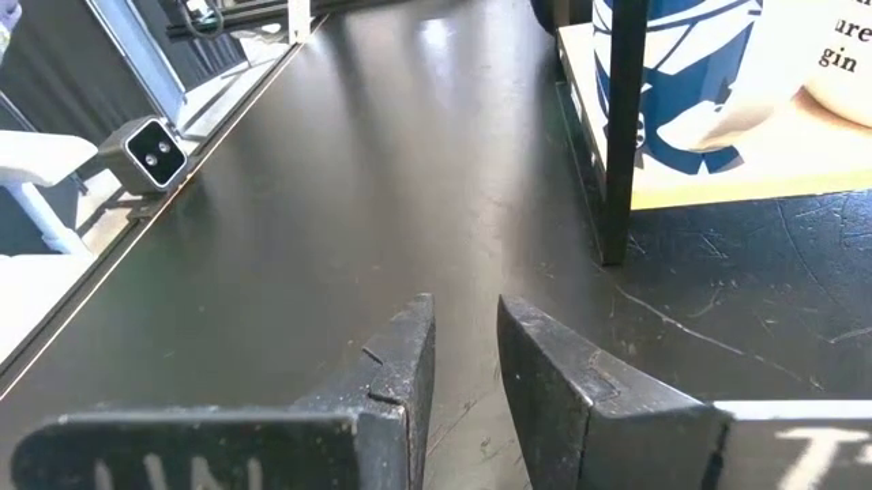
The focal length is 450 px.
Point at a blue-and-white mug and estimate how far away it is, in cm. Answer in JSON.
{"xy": [730, 48], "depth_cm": 13.9}
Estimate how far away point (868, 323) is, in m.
0.173
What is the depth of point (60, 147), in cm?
64.9
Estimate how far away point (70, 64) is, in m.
2.101
